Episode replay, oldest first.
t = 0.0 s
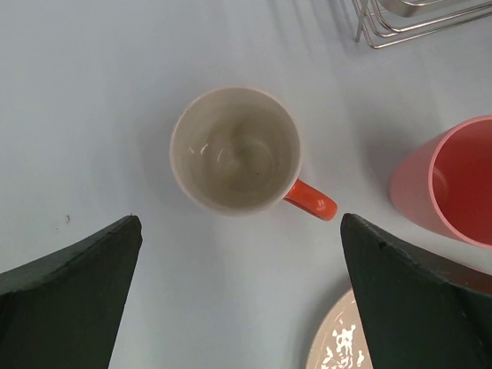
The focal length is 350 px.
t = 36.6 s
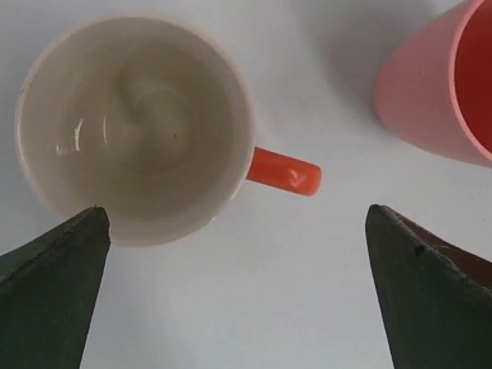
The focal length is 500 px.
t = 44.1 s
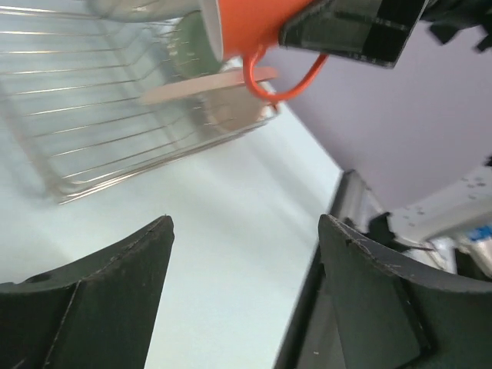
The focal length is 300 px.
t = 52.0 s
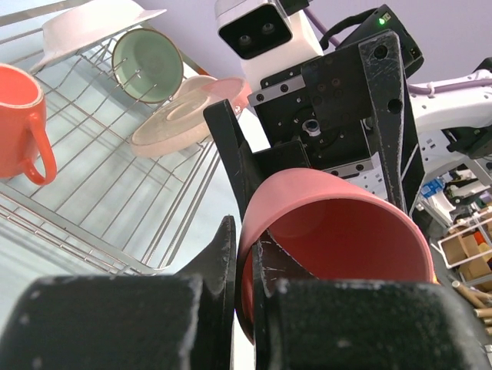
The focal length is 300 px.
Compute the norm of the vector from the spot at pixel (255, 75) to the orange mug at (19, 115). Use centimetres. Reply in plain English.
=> Close to 23.1 centimetres.
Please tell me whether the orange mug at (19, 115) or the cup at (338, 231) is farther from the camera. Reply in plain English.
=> Looks like the orange mug.
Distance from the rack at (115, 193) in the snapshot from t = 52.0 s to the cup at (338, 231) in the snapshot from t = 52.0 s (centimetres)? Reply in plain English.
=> Just about 36.0 centimetres.
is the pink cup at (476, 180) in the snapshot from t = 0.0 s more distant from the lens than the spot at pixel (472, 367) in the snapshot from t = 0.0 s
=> yes
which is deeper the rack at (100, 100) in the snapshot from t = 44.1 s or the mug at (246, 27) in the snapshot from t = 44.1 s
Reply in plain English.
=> The rack, it's more distant.
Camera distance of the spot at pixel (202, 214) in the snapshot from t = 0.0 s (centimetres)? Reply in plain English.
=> Somewhere near 31.1 centimetres.
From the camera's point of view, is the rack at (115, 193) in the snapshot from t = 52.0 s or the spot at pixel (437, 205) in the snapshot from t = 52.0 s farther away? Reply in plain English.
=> The farther one is the spot at pixel (437, 205) in the snapshot from t = 52.0 s.
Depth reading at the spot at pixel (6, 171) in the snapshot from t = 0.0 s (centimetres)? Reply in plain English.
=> The camera is 32.4 centimetres from the spot at pixel (6, 171) in the snapshot from t = 0.0 s.
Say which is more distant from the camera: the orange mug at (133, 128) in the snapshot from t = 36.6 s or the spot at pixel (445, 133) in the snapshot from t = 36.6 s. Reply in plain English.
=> Looks like the orange mug at (133, 128) in the snapshot from t = 36.6 s.
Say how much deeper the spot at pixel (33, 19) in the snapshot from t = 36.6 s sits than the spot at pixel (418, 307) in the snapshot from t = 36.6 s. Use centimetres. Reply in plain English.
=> Around 14.4 centimetres deeper.
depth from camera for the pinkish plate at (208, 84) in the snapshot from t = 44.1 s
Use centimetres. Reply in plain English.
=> Somewhere near 36.2 centimetres.
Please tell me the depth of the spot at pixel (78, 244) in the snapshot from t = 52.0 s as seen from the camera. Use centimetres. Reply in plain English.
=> Around 36.9 centimetres.
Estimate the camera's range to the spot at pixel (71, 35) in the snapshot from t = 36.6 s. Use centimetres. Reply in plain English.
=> It's 16.7 centimetres away.
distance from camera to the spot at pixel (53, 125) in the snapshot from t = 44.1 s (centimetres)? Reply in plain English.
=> Its depth is about 39.2 centimetres.
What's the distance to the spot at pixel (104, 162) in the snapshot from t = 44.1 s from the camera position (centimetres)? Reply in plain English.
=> It's 41.6 centimetres away.
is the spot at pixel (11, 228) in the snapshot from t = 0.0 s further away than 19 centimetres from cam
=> yes
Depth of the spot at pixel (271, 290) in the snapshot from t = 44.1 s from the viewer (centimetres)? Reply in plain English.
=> Roughly 51.3 centimetres from the viewpoint.
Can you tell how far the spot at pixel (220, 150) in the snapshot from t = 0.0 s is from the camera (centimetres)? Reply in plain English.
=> Its depth is about 30.3 centimetres.
